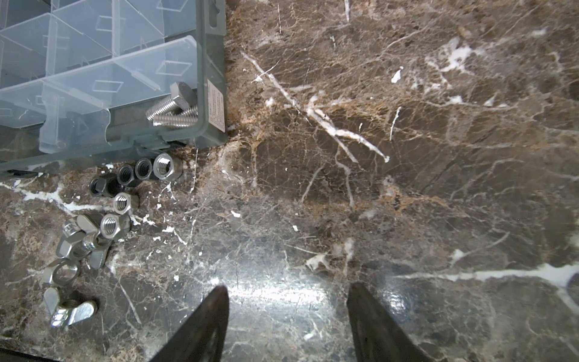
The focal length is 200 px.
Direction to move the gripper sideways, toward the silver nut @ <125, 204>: left.
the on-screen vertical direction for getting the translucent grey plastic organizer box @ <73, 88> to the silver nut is down
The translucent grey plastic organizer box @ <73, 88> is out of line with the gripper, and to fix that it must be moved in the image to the right.
